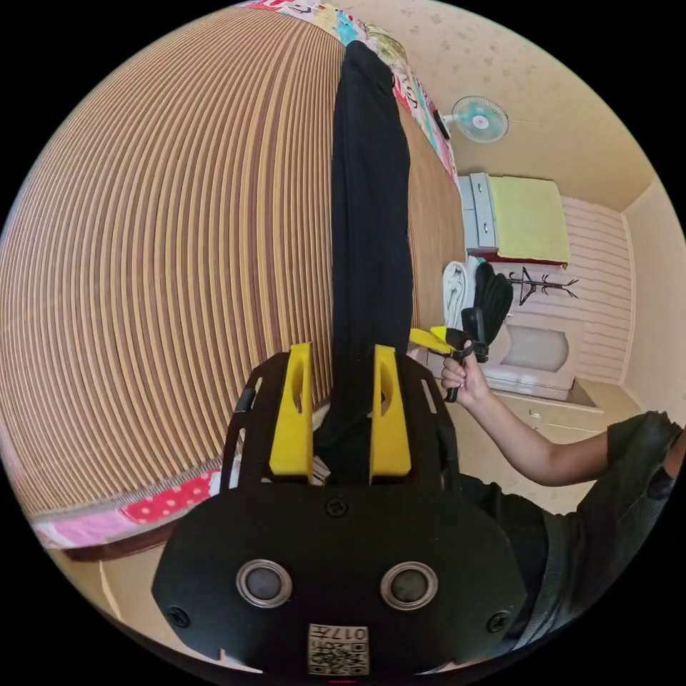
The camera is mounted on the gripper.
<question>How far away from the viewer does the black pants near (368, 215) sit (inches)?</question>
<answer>Its depth is about 13.5 inches.</answer>
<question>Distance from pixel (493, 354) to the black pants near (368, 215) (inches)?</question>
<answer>About 111.1 inches.</answer>
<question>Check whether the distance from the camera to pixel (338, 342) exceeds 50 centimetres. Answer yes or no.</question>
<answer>no</answer>
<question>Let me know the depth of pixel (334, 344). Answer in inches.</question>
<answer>Somewhere near 15.0 inches.</answer>
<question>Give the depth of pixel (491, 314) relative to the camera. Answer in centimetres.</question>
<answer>72.0 centimetres from the camera.</answer>
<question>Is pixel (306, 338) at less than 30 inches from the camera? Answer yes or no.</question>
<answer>yes</answer>
